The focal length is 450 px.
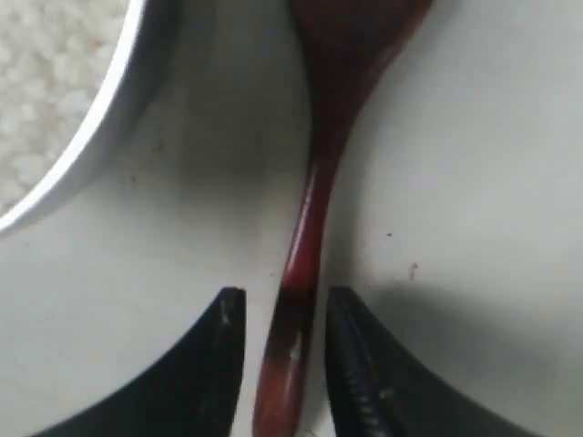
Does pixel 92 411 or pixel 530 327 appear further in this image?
pixel 530 327

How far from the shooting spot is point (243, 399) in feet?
0.488

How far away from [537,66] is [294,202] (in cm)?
7.4

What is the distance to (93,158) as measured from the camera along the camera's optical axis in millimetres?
77

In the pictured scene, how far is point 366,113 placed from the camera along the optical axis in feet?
0.413

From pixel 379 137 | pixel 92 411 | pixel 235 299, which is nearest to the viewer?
pixel 92 411

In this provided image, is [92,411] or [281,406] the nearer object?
[92,411]

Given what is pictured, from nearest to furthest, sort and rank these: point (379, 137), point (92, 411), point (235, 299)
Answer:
point (92, 411)
point (235, 299)
point (379, 137)

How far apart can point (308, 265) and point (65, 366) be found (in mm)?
94

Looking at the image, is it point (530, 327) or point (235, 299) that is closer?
point (235, 299)

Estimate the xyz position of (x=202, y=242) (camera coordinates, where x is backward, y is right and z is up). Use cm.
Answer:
(-14.0, -2.7, -1.3)

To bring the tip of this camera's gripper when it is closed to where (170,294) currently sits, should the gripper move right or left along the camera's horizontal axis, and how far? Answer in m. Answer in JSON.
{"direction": "left", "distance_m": 0.038}

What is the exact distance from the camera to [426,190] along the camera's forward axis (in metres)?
0.128

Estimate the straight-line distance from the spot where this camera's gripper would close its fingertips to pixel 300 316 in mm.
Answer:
14

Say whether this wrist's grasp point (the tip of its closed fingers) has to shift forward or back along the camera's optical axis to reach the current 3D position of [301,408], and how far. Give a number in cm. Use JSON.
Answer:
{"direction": "forward", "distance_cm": 2.4}

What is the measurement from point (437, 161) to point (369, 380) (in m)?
0.071

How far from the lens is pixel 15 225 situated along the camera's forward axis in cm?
7.6

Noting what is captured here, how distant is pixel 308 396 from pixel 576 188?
0.100 m

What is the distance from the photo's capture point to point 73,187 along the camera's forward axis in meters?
0.080

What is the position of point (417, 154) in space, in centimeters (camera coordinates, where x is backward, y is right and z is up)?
(-12.6, 3.6, 1.3)

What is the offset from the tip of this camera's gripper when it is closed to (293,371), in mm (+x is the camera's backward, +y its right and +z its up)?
(-17, 2, -20)

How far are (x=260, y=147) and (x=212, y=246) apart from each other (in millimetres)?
35

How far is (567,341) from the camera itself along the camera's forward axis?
131 millimetres

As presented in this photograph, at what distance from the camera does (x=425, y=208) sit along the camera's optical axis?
129 millimetres

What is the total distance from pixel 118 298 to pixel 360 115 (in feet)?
0.317

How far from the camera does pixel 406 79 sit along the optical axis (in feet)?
0.403

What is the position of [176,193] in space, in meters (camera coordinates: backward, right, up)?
(-0.138, -0.035, 0.002)
